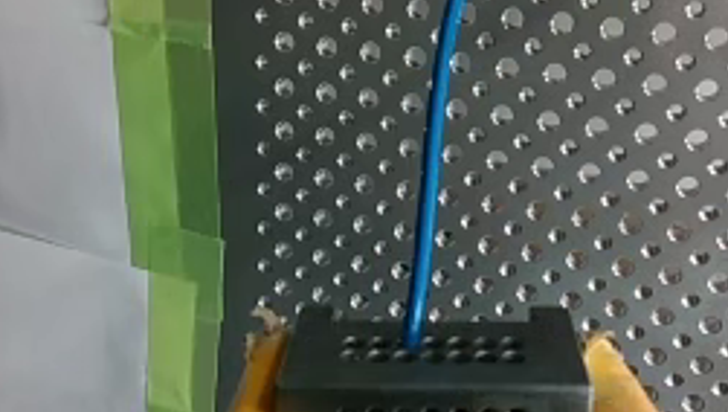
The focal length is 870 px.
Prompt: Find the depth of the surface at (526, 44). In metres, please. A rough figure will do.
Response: 0.36 metres.

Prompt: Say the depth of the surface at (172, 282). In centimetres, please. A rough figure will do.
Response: 45 centimetres.

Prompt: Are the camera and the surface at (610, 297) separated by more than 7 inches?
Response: Yes.

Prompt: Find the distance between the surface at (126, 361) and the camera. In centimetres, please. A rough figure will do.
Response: 48 centimetres.

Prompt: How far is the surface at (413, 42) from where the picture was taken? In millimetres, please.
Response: 375 millimetres.

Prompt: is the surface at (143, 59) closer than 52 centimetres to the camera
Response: Yes.

